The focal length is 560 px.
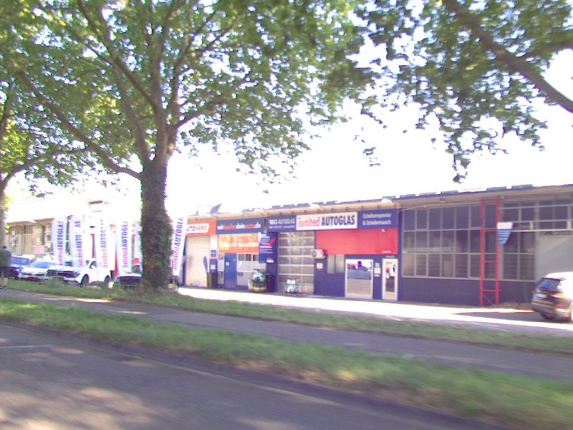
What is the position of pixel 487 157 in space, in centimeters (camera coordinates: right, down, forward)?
(578, -163, 1574)

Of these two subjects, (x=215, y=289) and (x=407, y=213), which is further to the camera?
(x=215, y=289)

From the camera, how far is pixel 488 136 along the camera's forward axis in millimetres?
16274

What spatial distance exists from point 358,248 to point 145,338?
2100 centimetres

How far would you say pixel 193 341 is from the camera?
10468 millimetres

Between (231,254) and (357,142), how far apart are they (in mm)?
28366

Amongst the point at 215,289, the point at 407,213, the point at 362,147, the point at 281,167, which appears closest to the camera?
the point at 362,147

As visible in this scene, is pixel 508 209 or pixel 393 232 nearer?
pixel 508 209

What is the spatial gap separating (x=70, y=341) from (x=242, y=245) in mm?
27505

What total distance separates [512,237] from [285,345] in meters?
17.2

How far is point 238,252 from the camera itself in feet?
129

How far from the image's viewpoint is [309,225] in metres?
34.1

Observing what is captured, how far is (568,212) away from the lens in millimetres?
22768

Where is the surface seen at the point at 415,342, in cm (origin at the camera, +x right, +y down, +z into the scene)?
(238, 228, 1007)

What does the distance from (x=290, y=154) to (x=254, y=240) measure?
17.2m

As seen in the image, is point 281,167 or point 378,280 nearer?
point 281,167

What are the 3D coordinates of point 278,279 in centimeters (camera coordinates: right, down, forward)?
(-43, 405, 3639)

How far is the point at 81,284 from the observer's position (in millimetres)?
29251

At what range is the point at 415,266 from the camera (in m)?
29.8

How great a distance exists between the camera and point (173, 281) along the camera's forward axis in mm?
20044

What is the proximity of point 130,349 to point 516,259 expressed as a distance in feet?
63.0

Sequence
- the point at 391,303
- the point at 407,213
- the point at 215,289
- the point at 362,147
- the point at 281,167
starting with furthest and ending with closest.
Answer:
the point at 215,289
the point at 391,303
the point at 407,213
the point at 281,167
the point at 362,147

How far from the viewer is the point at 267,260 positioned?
119ft
